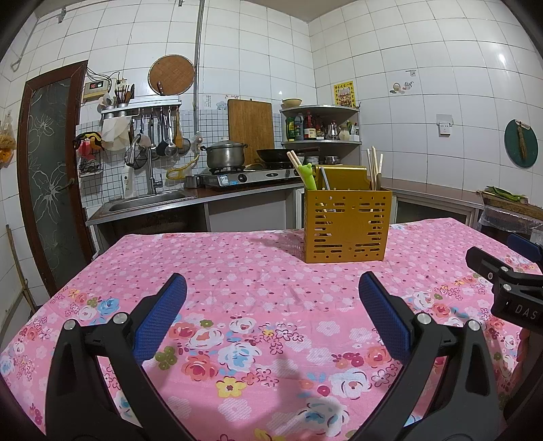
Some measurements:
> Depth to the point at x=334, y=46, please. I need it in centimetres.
163.1 centimetres.
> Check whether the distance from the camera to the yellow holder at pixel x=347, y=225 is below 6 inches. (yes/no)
No.
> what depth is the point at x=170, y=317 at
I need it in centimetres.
8.4 centimetres.
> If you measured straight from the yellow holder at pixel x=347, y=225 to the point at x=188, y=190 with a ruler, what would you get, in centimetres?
117.0 centimetres.
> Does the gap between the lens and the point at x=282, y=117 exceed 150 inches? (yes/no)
No.
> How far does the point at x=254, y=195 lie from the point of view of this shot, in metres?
1.241 metres.
